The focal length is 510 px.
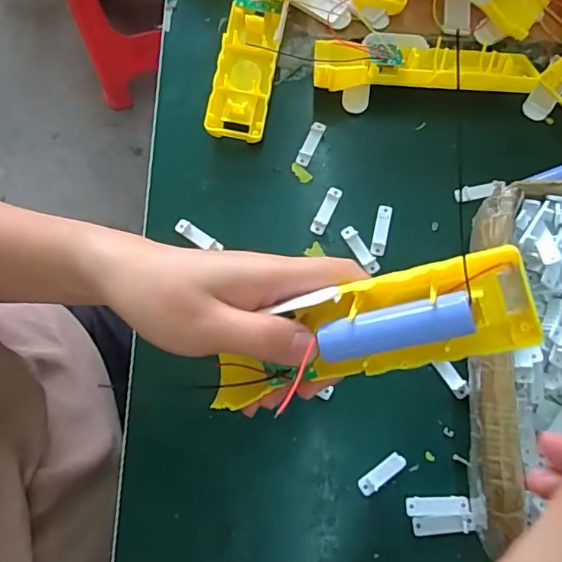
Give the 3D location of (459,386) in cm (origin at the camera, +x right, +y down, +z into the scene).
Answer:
(11.7, 6.6, 33.4)

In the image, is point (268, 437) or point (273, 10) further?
point (273, 10)

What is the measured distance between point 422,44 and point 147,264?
0.899 feet

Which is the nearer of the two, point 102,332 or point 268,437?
point 268,437

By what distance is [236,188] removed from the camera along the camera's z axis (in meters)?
0.37

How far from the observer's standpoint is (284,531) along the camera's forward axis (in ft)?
1.06

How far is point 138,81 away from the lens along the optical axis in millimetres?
1119

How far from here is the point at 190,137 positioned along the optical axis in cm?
37.7

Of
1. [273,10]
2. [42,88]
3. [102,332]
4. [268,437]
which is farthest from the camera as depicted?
[42,88]

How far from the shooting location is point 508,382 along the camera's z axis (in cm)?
25.8

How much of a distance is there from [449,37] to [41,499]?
43.4cm

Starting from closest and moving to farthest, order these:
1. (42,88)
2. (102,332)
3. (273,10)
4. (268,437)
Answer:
(268,437), (273,10), (102,332), (42,88)

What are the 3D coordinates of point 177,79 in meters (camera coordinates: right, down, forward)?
(-0.078, -0.157, 0.386)

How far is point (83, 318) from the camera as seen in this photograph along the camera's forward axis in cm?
44.5

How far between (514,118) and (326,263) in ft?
0.80

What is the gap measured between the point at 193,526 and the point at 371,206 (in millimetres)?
235

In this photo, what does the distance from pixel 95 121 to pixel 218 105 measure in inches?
37.16

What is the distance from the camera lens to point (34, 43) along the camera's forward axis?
125.5cm

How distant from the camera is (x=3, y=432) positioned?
1.081 ft

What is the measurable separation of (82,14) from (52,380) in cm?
91.2

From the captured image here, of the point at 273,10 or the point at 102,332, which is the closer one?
the point at 273,10

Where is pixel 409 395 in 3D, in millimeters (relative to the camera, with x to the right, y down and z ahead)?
(84, 72, 336)

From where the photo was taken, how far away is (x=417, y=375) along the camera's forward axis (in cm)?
33.7
